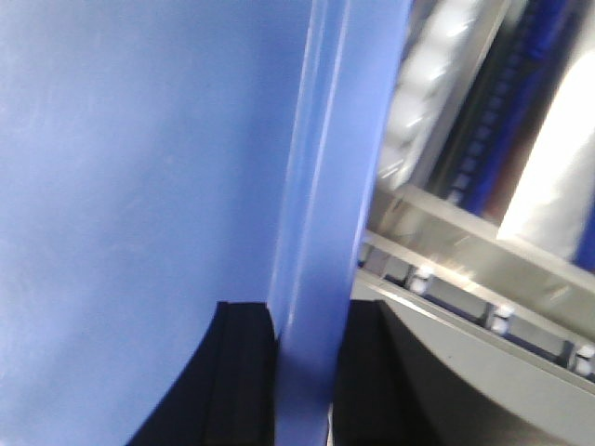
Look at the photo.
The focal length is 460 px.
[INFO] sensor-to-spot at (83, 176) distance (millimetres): 175
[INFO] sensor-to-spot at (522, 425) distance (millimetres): 62
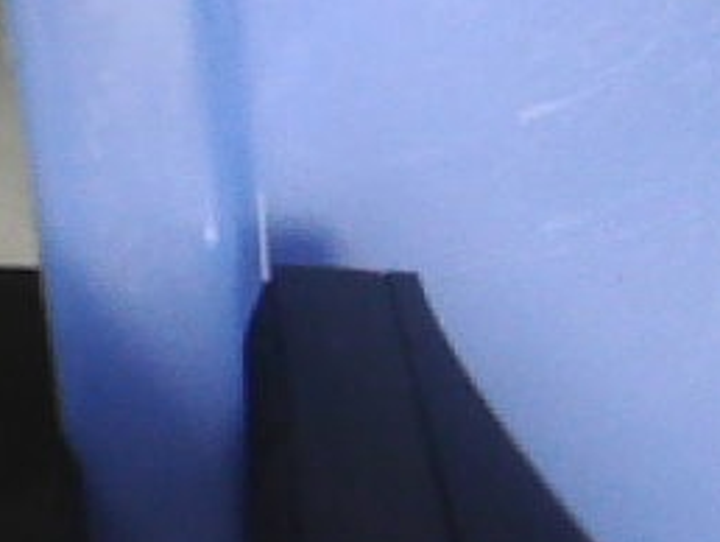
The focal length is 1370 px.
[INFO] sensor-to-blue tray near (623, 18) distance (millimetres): 131
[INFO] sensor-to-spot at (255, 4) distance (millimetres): 122
